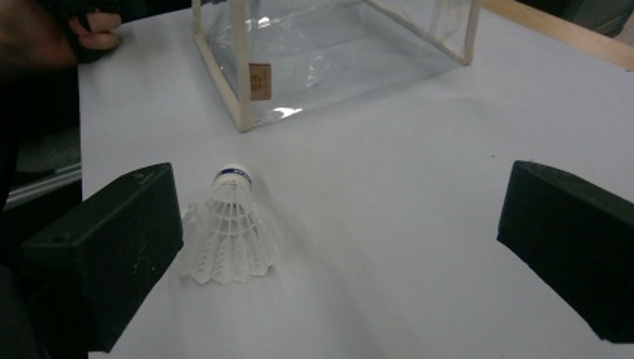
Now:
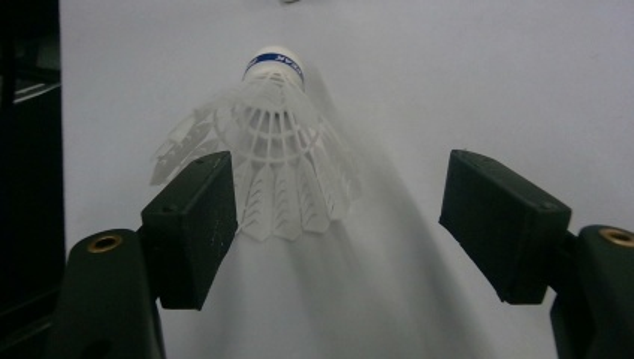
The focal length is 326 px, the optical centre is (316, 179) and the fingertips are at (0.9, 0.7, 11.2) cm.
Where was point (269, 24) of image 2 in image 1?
[230, 147]
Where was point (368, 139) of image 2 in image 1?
[292, 216]
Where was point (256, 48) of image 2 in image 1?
[221, 164]
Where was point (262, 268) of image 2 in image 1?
[224, 301]
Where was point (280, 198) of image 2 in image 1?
[236, 257]
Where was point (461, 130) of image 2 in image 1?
[350, 208]
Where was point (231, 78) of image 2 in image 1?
[204, 183]
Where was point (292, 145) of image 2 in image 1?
[244, 223]
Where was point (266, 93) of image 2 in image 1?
[227, 191]
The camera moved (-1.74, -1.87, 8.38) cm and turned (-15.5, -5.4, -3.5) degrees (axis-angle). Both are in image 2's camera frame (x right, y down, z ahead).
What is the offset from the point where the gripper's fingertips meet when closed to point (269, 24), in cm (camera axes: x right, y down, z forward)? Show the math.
In image 1: (230, 147)
Lens distortion: small
Without the rotation = (230, 147) rotated by (15.5, 5.4, 3.5) degrees = (263, 50)
Shift in y = 50 − 24 = 26 px
Pixels from centre = 50 − 179 = -129 px
Depth = (focal length × move down − pixels from centre × move ahead) / shift = (326 × (-1.87) − (-129) × 8.38) / 26 = (-609.62 − (-1081.02)) / 26 = 471.4 / 26 = 18.1 cm
Right of the camera = (x − centre x) × depth / focal length = (269 − 316) × 18.1 / 326 = -2.6 cm
Down from the camera = (y − centre y) × depth / focal length = (24 − 179) × 18.1 / 326 = -8.6 cm
From the fingertips = (right, down, depth) − fingertips = (-2.6, -8.6, 18.1) − (0.9, 0.7, 11.2) = (-3.5, -9.3, 6.9) cm
Between the fingers? no
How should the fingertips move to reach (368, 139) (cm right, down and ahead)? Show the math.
In image 1: (292, 216)
Lens distortion: small
Without the rotation = (292, 216) rotated by (15.5, 5.4, 3.5) degrees = (323, 127)
Shift in x = 323 − 368 = -45 px
Pixels from centre = 323 − 316 = 7 px
Depth = (focal length × move right − pixels from centre × move ahead) / shift = (326 × (-1.74) − 7 × 8.38) / (-45) = (-567.24 − 58.66) / (-45) = -625.9 / (-45) = 13.9 cm
Right of the camera = (x − centre x) × depth / focal length = (368 − 316) × 13.9 / 326 = 2.2 cm
Down from the camera = (y − centre y) × depth / focal length = (139 − 179) × 13.9 / 326 = -1.7 cm
From the fingertips = (right, down, depth) − fingertips = (2.2, -1.7, 13.9) − (0.9, 0.7, 11.2) = (1.3, -2.4, 2.7) cm
Between the fingers? no
